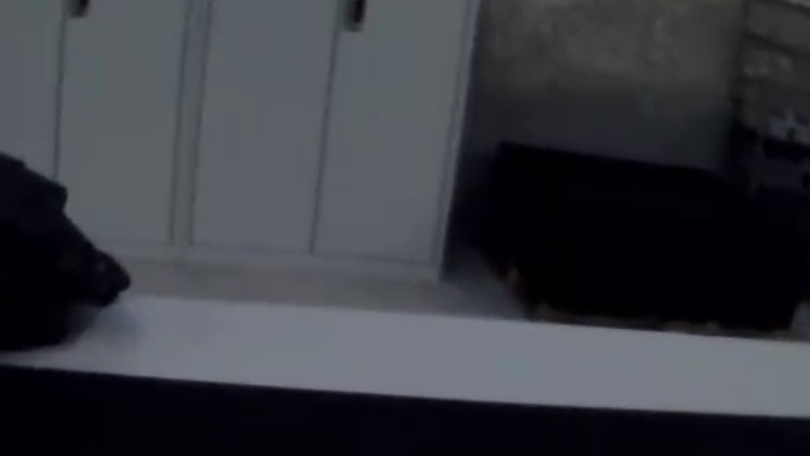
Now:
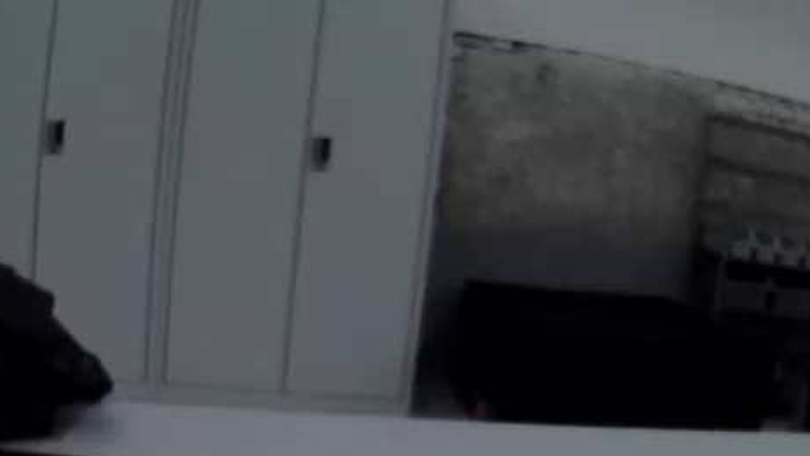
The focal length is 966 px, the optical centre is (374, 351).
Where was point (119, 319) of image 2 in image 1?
[145, 180]
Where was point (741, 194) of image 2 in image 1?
[779, 72]
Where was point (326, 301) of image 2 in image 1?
[358, 162]
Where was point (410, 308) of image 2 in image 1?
[443, 171]
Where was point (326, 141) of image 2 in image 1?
[360, 2]
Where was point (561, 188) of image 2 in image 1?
[599, 56]
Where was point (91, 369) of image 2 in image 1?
[104, 274]
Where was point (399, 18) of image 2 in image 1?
out of view
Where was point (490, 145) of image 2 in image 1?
[527, 9]
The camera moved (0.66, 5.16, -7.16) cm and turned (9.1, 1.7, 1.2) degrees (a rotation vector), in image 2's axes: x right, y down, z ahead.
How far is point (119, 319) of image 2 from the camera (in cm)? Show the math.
In image 1: (145, 180)
Lens distortion: too large to triangulate
Depth ≈ 353.4 cm
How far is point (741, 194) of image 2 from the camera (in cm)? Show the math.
In image 1: (779, 72)
Lens distortion: too large to triangulate
Depth ≈ 426.2 cm
